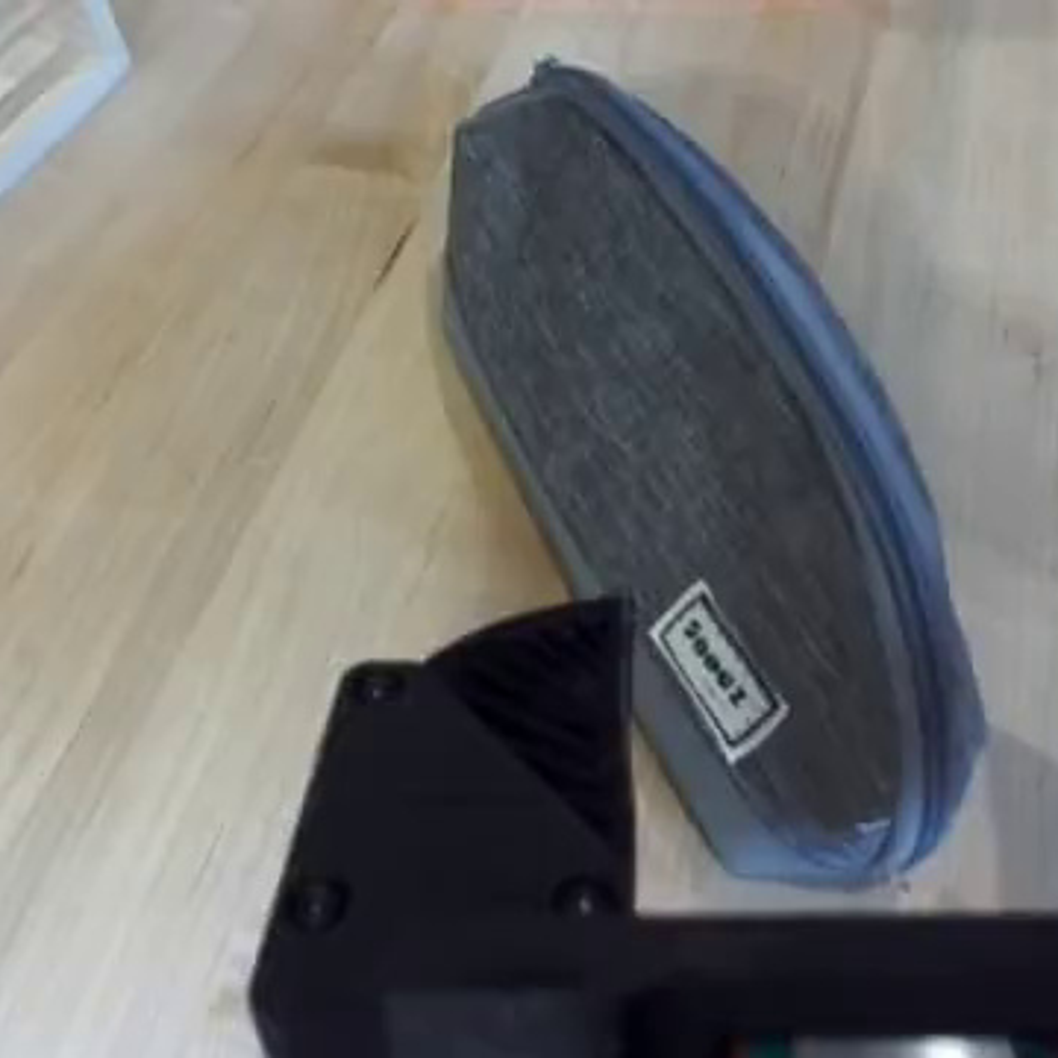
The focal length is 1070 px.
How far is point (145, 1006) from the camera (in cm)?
24.0
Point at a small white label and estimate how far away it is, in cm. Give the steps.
Location: (745, 709)
Edges: (672, 605), (763, 743)
Span in pixels = √((763 − 672)² + (743 − 605)²) = 165 px
Actual span ≈ 3.7 cm
Distance from the camera = focal length × actual span ÷ span in pixels = 1070 × 3.7 ÷ 165 = 24.0 cm
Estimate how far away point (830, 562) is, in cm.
21.2
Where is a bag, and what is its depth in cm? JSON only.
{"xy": [677, 395], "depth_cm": 23.7}
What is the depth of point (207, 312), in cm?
33.3
